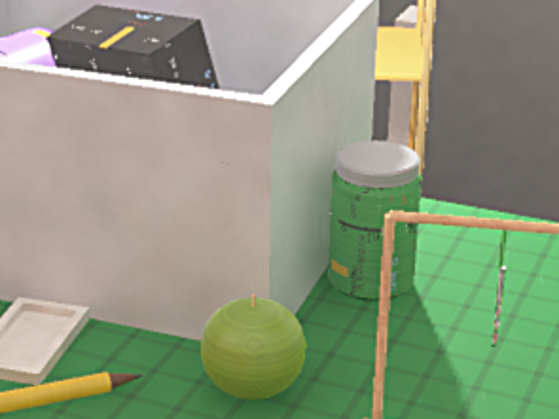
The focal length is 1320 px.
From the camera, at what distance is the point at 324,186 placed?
1168 mm

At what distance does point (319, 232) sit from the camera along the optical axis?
117.5 centimetres

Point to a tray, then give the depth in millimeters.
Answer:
(27, 340), 1090 millimeters

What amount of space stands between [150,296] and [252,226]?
0.122 metres

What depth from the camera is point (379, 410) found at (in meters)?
0.882

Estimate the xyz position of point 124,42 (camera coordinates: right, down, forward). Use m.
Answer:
(-0.131, -0.140, 1.117)

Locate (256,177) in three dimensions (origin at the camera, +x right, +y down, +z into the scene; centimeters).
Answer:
(-1.8, -2.5, 101.7)

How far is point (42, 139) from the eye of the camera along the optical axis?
3.506ft

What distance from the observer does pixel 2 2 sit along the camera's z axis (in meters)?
1.352

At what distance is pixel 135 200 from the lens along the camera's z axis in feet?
3.488

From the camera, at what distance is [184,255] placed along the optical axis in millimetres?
1069

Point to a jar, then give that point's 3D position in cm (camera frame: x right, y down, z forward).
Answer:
(360, 217), at (6.9, 0.7, 112.5)

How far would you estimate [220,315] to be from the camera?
1004mm

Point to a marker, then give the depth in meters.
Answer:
(48, 393), 1.004 meters
